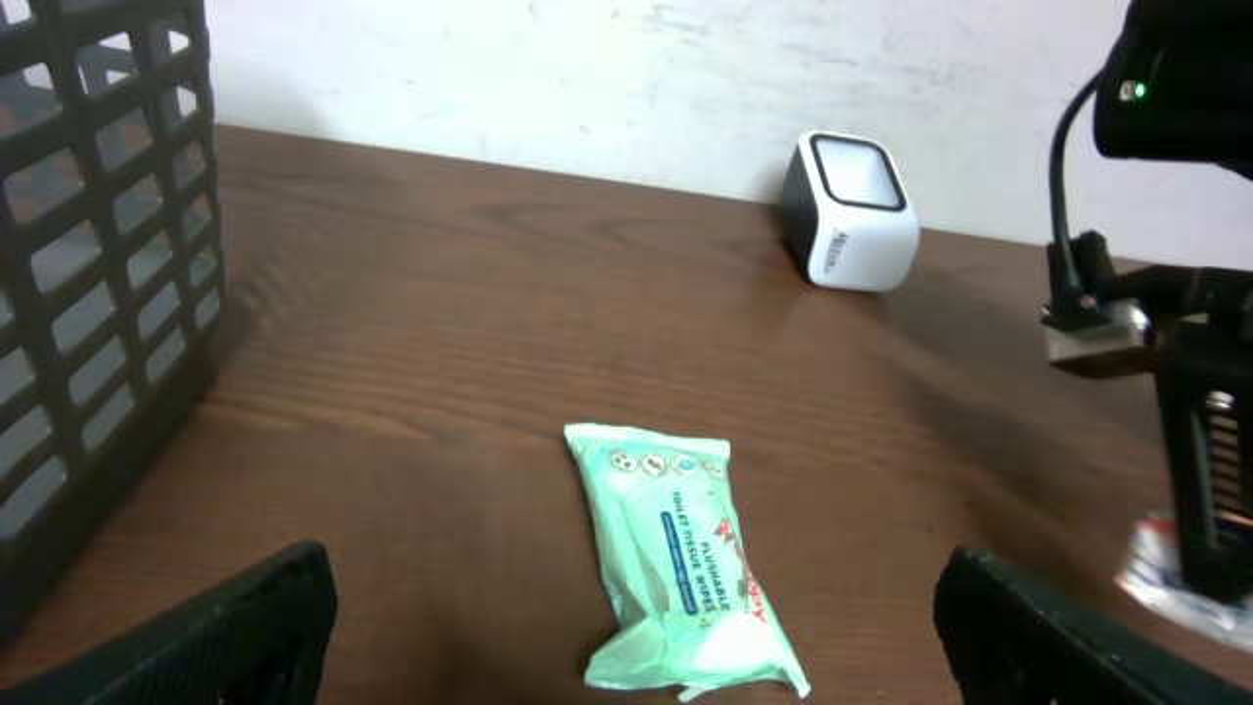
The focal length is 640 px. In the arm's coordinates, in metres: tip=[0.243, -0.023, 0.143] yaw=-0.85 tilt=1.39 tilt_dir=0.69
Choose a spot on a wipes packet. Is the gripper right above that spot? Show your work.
Wipes packet: at (701, 639)
Going straight down, the gripper lands: below the image
Error right in the image ≈ 0.052 m
Error up in the image ≈ 0.066 m
Image right, in the arm's axes = (cos(yaw), sin(yaw)) = (cos(-0.85), sin(-0.85)) = (0.660, -0.751)
Image up, in the arm's axes = (-sin(yaw), cos(yaw)) = (0.751, 0.660)
Move = error right × image right + error up × image up = 0.052 × (0.660, -0.751) + 0.066 × (0.751, 0.660) = (0.084, 0.005) m
Target = tip + move = (0.243, -0.023) + (0.084, 0.005) = (0.327, -0.018) m
Length of the move = √(0.084² + 0.005²) = 0.084 m
Lined up (within 0.02 m)? 0.084 ≥ 0.02, so no
